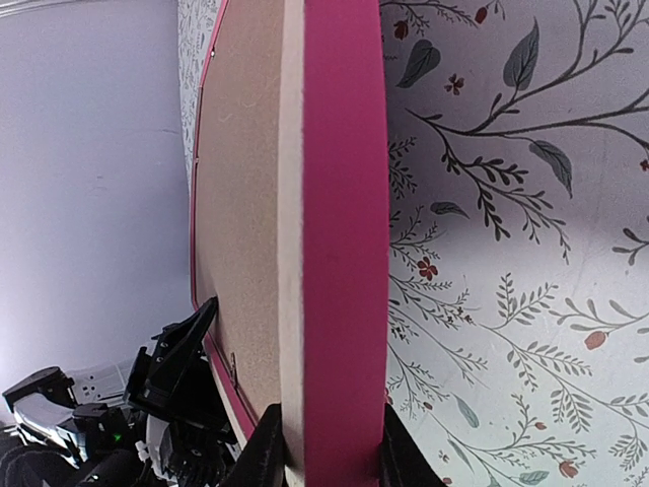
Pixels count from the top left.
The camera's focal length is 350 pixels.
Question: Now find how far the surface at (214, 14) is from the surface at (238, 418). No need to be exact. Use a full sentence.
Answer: A straight line from the surface at (238, 418) to the surface at (214, 14) would be 50 cm long.

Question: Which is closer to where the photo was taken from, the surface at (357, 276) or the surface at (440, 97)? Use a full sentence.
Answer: From the camera's viewpoint, the closer of the surface at (357, 276) and the surface at (440, 97) is the surface at (357, 276).

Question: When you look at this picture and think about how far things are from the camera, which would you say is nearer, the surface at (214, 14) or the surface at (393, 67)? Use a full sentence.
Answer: Between the surface at (393, 67) and the surface at (214, 14), the nearer to the camera turns out to be the surface at (393, 67).

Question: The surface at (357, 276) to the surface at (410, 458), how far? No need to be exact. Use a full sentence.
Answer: From the surface at (357, 276) to the surface at (410, 458) it is 4 cm.

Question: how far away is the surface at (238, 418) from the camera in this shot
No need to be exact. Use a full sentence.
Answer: From the viewpoint of this photo, the surface at (238, 418) is 17 cm away.

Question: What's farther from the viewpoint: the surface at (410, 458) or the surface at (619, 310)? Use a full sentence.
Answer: Of the surface at (410, 458) and the surface at (619, 310), the one sitting further away is the surface at (619, 310).

